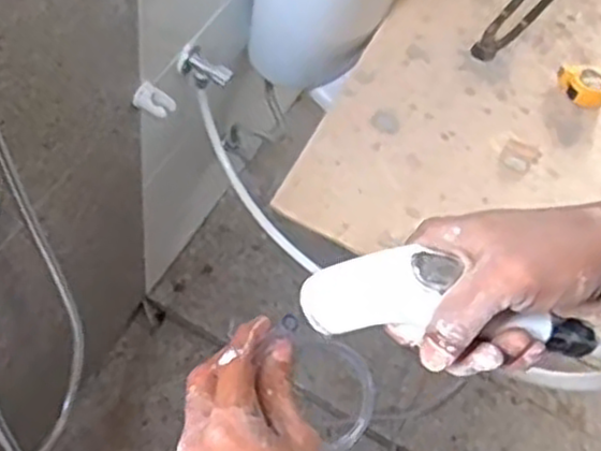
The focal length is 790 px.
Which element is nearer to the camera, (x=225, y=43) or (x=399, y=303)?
(x=399, y=303)

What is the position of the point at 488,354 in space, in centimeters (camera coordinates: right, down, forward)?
(8.4, 5.8, 36.2)

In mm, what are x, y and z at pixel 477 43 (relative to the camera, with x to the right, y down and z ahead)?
(274, -283, 1279)

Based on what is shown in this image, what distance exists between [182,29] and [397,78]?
1.085 feet

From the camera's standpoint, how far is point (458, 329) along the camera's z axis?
13.22 inches

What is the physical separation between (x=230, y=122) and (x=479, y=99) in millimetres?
418

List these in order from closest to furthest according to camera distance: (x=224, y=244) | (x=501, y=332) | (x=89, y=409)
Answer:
(x=501, y=332) → (x=89, y=409) → (x=224, y=244)

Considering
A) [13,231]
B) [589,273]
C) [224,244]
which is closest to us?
[589,273]

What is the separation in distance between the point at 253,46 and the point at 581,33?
54.7 cm

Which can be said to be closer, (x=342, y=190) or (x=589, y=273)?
(x=589, y=273)

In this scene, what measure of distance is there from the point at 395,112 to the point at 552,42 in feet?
1.096

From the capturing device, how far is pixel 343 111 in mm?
1154

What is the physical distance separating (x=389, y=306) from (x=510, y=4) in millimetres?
1105

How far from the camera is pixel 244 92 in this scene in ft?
4.345

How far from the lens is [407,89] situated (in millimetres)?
1209

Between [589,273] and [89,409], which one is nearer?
[589,273]

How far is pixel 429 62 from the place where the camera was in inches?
49.38

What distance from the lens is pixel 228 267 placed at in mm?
1536

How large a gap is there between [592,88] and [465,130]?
0.730ft

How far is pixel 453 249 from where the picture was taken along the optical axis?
353mm

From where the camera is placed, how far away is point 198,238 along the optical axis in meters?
1.539

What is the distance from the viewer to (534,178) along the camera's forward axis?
3.783 ft

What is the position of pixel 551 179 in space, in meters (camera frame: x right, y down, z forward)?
(0.354, -0.064, 1.158)
